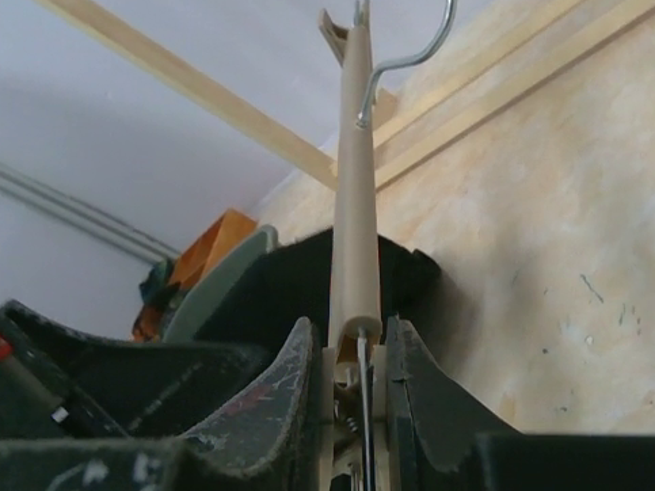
Q: Taking depth into account, what's the distance between the spot at (122,343) and the spot at (586,232)? Answer in metres.
A: 0.239
Q: Taking depth into account, what's the distance between the spot at (94,79) and the spot at (510,182)? Answer in metres.
A: 0.582
Q: Taking depth into account, what's the distance between the spot at (157,114) and the spot at (369,79)? Answer in metres.
A: 0.598
Q: camera to the spot at (586,232) distance pls
Answer in metres.
A: 0.301
Q: How far from the camera would you say the spot at (369,79) is? Answer in metres.
A: 0.242
